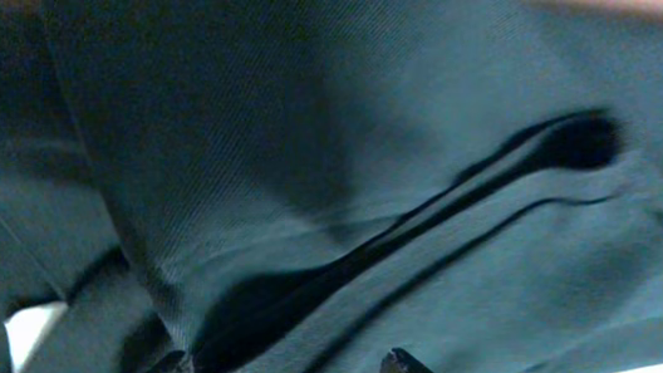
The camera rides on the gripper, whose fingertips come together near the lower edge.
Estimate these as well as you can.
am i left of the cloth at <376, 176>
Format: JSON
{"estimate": true}
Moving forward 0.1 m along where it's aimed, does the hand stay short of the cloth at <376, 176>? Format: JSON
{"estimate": false}
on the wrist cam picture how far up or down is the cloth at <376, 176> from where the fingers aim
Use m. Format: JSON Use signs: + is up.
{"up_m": 0.028}
